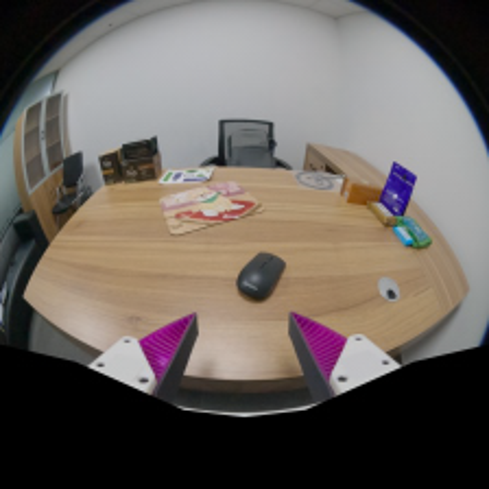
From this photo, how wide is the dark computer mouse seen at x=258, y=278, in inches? Around 2.2 in across.
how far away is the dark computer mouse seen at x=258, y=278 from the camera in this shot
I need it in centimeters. That's 30.6 cm.
